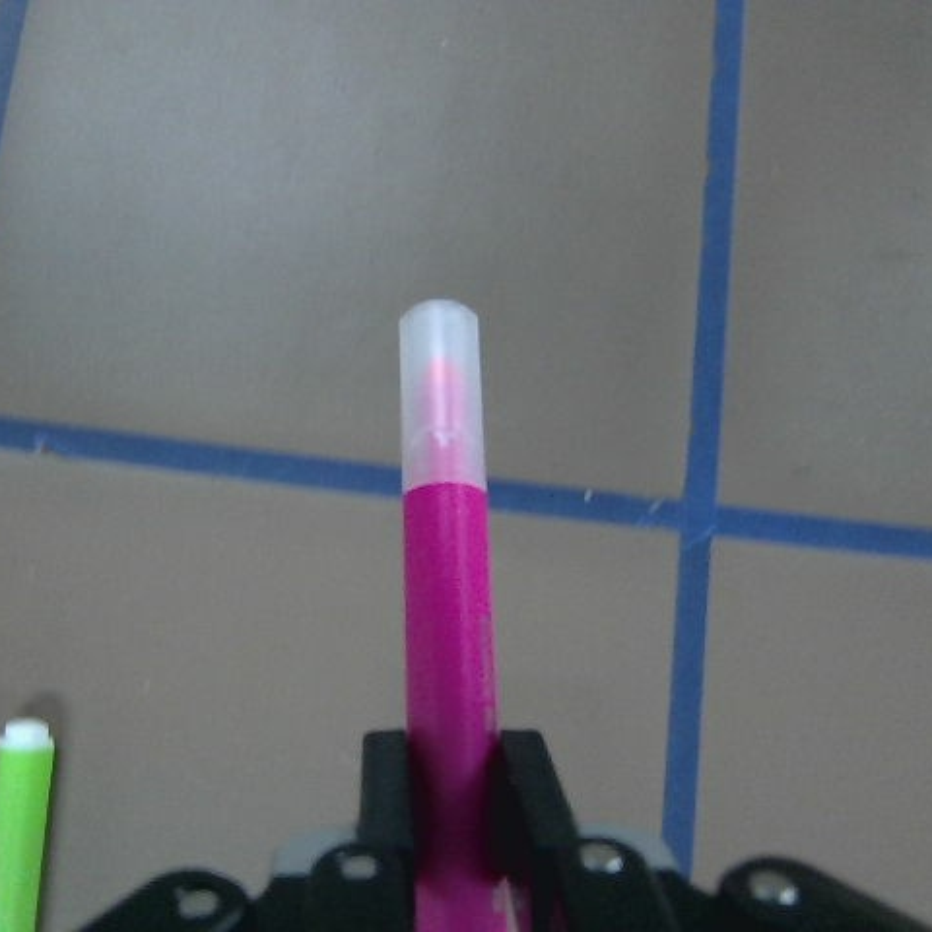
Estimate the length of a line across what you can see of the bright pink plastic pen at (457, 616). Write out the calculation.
Physical span ≈ 1.5 cm
Opposite edges: (406, 618), (489, 615)
Span in pixels = √((489 − 406)² + (618 − 615)²) = 83 px
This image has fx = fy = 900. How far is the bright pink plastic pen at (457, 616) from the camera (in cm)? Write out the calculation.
Distance from the camera = focal length × physical span ÷ span in pixels = 900 × 1.5 ÷ 83 = 16.3 cm
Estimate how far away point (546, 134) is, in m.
0.298
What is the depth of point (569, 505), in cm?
27.9
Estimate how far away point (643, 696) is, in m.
0.271
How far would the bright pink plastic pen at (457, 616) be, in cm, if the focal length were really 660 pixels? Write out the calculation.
Distance from the camera = focal length × physical span ÷ span in pixels = 660 × 1.5 ÷ 83 = 11.9 cm
